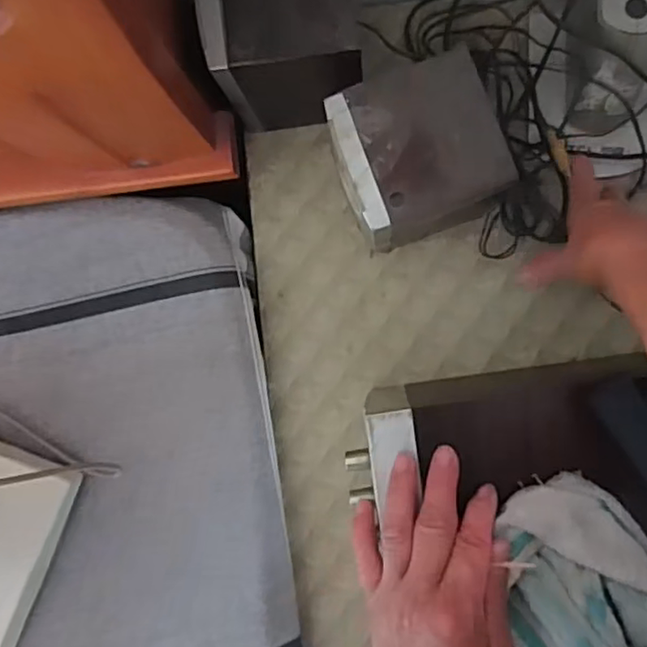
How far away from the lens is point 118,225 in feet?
1.68

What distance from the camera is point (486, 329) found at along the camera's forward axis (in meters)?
0.53

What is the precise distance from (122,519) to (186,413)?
9.8 cm

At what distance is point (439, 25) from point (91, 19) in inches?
13.02

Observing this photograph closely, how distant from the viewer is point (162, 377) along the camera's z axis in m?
0.51

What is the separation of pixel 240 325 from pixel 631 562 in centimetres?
31.5

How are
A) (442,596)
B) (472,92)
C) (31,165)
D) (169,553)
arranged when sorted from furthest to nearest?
(169,553) → (31,165) → (472,92) → (442,596)

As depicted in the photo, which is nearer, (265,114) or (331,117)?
(331,117)

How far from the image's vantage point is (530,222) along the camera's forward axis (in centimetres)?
51.1

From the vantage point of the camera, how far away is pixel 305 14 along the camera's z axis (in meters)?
0.40

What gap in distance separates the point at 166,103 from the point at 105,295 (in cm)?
19.9

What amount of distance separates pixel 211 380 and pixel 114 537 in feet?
0.48

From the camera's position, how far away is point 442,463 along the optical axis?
1.233ft

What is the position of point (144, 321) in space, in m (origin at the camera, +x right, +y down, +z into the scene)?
(-0.143, -0.003, 0.511)

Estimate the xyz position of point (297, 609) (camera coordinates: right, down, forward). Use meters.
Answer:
(-0.019, 0.225, 0.520)

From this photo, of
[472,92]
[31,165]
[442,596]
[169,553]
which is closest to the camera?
[442,596]

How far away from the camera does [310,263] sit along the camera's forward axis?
0.54m

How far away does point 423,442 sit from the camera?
38.7 cm

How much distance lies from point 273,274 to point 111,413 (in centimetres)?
17.0

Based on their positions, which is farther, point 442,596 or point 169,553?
point 169,553

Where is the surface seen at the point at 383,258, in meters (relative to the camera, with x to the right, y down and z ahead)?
(0.053, -0.058, 0.537)

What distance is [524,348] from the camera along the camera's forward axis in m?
0.53

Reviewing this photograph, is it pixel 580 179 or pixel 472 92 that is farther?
pixel 580 179
